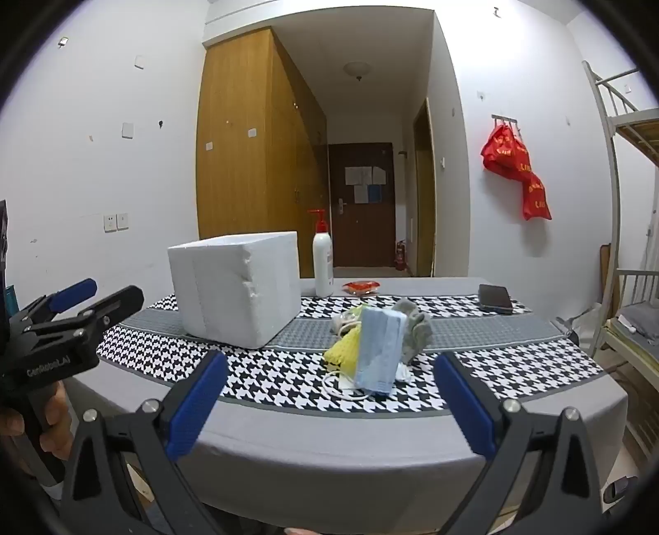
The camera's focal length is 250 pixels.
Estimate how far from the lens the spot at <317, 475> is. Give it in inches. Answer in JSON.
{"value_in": 6.6}
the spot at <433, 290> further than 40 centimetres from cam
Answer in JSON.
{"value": true}
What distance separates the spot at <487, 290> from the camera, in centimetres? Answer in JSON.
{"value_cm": 52.8}
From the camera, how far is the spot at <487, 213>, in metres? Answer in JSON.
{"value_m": 1.257}
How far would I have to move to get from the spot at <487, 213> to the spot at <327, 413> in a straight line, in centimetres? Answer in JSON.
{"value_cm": 148.7}
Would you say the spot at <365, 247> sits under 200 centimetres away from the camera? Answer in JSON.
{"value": false}
